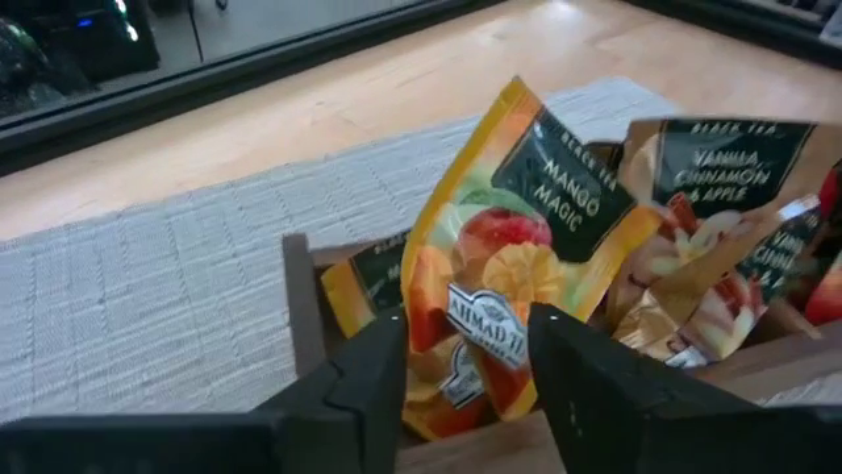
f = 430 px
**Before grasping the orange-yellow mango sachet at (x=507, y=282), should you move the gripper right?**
yes

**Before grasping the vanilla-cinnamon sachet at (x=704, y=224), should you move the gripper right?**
yes

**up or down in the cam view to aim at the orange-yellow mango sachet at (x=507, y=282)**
up

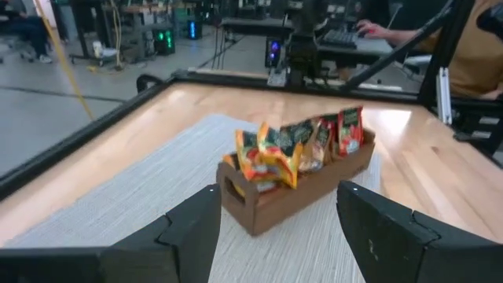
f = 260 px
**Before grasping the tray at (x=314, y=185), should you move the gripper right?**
yes

